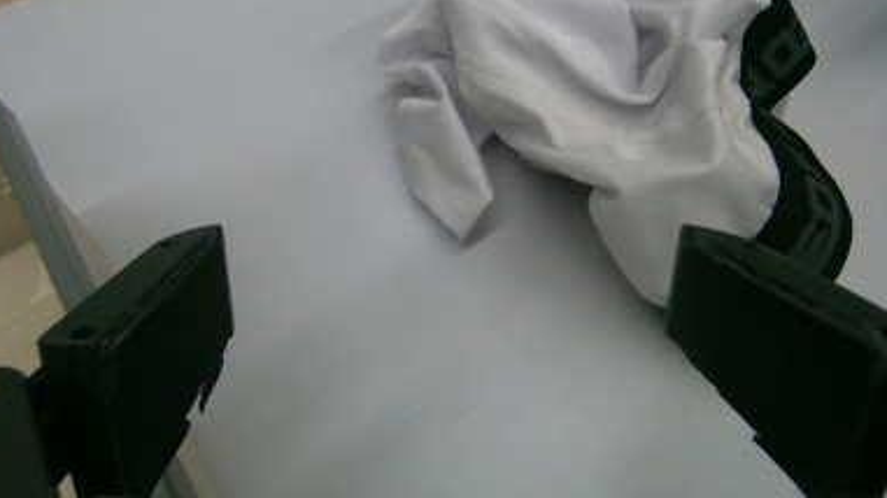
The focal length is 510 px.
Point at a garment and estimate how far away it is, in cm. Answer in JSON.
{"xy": [599, 91], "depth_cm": 18.6}
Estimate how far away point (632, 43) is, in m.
0.194
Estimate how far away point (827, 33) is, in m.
0.300
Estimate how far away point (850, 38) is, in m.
0.297
